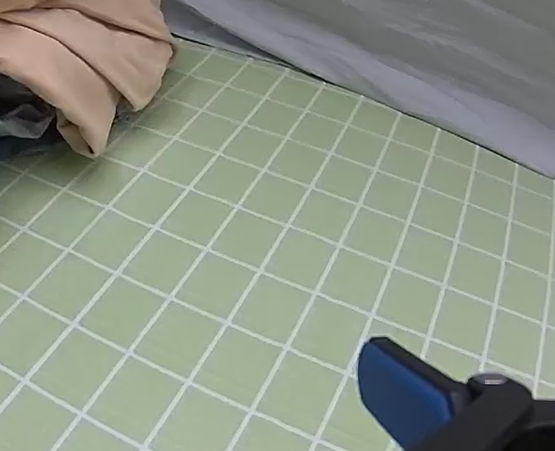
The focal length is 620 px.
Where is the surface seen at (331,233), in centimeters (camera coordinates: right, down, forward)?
(3.8, 0.6, 43.3)

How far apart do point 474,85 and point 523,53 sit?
2.30 inches

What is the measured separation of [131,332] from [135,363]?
0.022 meters

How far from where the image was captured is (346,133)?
52.6cm

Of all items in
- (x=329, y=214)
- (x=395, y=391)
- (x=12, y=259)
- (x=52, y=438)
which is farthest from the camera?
(x=329, y=214)

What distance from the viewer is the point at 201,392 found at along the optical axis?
32.8 cm

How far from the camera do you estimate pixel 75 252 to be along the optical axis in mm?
388

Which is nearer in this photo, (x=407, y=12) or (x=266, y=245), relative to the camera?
(x=266, y=245)

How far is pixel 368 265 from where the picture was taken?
1.365 ft

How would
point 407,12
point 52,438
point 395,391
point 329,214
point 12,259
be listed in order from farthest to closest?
1. point 407,12
2. point 329,214
3. point 12,259
4. point 52,438
5. point 395,391

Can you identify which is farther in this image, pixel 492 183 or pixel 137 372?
pixel 492 183

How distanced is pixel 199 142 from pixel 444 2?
9.49 inches

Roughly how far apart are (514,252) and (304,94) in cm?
24.1

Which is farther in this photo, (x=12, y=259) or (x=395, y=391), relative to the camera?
(x=12, y=259)

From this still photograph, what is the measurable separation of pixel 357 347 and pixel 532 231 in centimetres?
19.3

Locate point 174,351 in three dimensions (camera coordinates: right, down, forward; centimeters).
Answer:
(-5.7, 7.2, 34.5)

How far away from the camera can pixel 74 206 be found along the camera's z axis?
1.376 feet

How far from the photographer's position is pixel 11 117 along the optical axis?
1.372 feet

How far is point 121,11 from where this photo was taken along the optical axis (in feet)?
1.639

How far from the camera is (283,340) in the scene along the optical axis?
1.188 ft

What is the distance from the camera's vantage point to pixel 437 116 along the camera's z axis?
550mm

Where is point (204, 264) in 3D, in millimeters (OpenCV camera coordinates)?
(-47, 25, 397)

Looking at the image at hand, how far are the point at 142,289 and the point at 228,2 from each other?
1.114 feet
